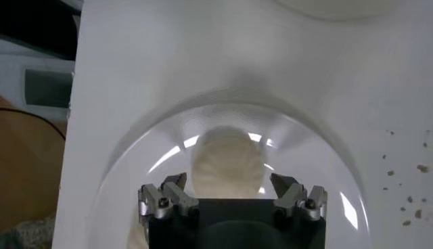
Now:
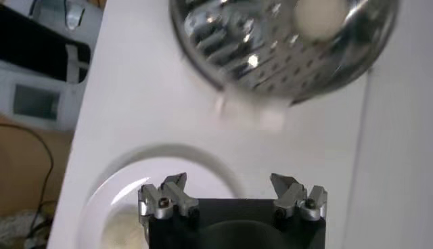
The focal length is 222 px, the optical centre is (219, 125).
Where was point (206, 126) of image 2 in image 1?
[280, 56]
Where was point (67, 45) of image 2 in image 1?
[73, 16]
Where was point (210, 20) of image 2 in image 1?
out of view
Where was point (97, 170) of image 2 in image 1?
[111, 143]
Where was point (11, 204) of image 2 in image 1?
[41, 207]
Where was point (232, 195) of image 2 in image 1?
[339, 170]
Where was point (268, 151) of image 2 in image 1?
[393, 91]
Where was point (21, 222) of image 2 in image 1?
[51, 225]
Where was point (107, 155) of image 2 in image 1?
[124, 118]
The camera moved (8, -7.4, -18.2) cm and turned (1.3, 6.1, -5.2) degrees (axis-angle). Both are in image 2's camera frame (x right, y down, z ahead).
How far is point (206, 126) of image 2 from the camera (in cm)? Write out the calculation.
In image 1: (280, 56)
Lens distortion: small
With the camera's turn undone = (280, 56) rotated by (-1.3, -6.1, 5.2) degrees = (260, 68)
Parallax in y = 68 - 126 = -58 px
Pixels from centre = 68 - 125 = -57 px
Depth = (focal length * move down - pixels from centre * move ahead) / parallax = (222 * (-7.4) - (-57) * (-18.2)) / (-58) = (-1642.8 - 1037.4) / (-58) = -2680.2 / (-58) = 46.2 cm
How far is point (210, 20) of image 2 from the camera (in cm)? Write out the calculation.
In image 1: out of view, so can't triangulate
Depth ~ 32.3 cm
